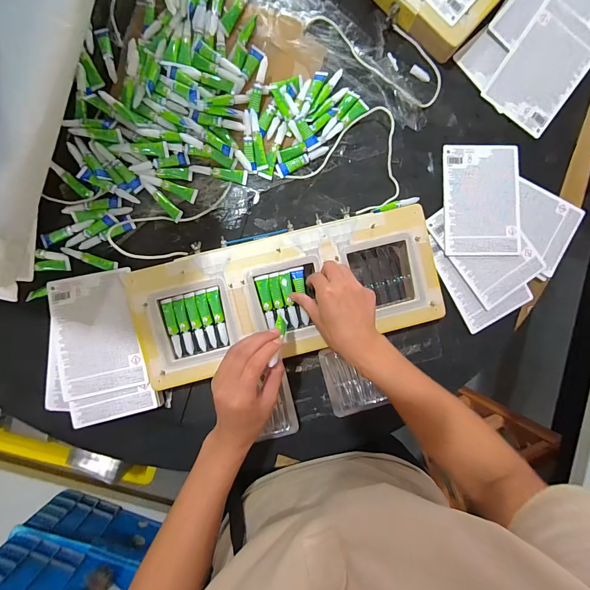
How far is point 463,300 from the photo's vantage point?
0.503m

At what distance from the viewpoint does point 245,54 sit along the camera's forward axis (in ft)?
1.513

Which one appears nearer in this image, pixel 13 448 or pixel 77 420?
pixel 77 420

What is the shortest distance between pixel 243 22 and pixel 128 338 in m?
0.478

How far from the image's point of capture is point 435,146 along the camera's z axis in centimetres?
49.7

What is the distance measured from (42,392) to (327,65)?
635 millimetres

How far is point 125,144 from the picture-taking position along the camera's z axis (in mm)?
456

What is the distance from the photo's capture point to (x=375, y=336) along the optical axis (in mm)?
392

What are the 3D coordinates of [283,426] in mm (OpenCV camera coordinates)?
(-17, 193, 478)

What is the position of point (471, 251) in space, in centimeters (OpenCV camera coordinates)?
(26.8, -6.6, 49.5)

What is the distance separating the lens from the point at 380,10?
1.595ft

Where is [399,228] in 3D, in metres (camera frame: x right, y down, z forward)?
(0.148, -0.094, 0.463)

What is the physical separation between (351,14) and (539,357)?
54.16 inches

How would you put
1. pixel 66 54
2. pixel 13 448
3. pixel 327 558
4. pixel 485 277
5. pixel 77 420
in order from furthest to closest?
1. pixel 13 448
2. pixel 485 277
3. pixel 77 420
4. pixel 66 54
5. pixel 327 558

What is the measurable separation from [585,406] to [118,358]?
740 mm

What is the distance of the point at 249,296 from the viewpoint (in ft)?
1.487

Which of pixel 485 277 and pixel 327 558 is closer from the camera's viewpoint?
pixel 327 558

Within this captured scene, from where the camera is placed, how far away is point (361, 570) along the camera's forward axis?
23.9 cm

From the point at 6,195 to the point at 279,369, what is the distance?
1.062 feet

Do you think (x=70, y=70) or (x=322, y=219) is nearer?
(x=70, y=70)

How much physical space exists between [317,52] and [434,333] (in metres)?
0.458

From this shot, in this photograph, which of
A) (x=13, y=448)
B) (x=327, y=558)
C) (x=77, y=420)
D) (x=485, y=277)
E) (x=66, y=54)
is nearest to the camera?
(x=327, y=558)

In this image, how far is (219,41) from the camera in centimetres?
46.1
